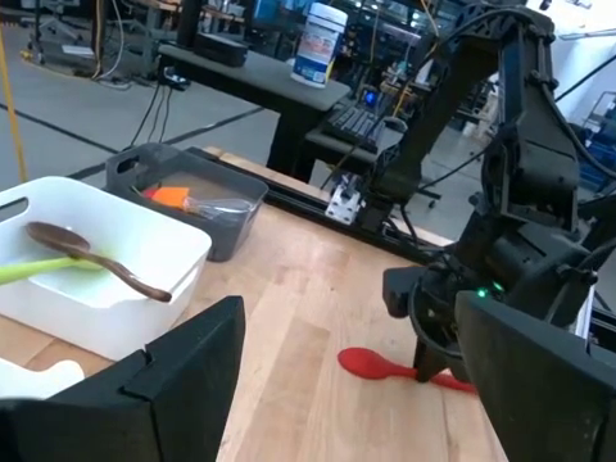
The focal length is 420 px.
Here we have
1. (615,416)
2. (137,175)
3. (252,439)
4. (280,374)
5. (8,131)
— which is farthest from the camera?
(8,131)

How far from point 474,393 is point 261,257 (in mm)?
323

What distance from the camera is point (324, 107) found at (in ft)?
3.427

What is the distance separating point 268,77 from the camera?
1138 millimetres

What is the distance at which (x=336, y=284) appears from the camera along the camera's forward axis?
0.592 m

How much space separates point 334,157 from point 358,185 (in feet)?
1.056

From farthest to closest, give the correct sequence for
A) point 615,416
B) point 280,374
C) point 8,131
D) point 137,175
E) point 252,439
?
point 8,131, point 137,175, point 280,374, point 252,439, point 615,416

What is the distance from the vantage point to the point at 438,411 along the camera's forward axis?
0.436 meters

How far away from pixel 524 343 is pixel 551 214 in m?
0.345

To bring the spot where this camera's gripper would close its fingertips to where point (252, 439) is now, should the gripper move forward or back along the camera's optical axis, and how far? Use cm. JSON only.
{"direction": "forward", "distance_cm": 23.1}

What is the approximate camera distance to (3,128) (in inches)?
105.40

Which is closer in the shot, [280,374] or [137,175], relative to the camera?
[280,374]

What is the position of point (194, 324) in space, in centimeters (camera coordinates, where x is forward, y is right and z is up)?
(8.7, -2.4, -2.0)

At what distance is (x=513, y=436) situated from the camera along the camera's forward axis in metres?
0.081

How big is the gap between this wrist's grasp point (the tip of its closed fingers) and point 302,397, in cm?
31.8

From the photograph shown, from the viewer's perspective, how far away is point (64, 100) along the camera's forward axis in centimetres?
343.4

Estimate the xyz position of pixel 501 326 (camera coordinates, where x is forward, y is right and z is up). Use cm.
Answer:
(8.4, 3.9, -2.0)

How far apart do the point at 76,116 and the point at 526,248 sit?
3.628 meters

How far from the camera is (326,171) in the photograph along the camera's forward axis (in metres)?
1.118

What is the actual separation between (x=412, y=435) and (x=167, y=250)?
314mm

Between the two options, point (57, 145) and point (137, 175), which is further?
point (57, 145)

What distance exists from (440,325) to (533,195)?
0.155 m

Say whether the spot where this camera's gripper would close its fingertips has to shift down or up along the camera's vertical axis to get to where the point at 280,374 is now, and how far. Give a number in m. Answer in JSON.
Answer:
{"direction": "down", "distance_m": 0.123}

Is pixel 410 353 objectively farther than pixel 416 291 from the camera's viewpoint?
Yes

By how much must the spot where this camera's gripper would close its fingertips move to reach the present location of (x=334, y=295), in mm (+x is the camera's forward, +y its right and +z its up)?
(458, 26, -68)

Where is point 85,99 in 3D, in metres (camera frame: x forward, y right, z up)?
(3.620, -1.947, 1.150)

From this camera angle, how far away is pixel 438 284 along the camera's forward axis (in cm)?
42.1
